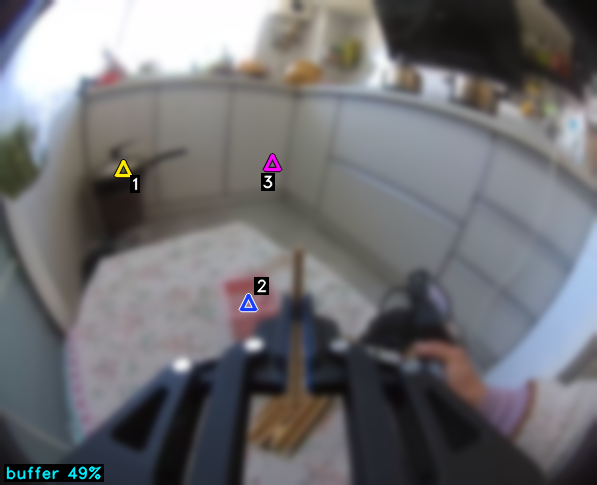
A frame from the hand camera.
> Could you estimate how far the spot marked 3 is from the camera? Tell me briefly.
In camera coordinates, the spot marked 3 has a depth of 140.6 centimetres.
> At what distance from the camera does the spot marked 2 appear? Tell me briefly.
The range from the camera to the spot marked 2 is 36.8 centimetres.
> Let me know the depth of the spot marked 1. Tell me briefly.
Seen from the camera, the spot marked 1 lies at a depth of 69.1 centimetres.
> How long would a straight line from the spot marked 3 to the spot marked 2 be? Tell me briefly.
The distance of the spot marked 3 from the spot marked 2 is about 121.0 centimetres.
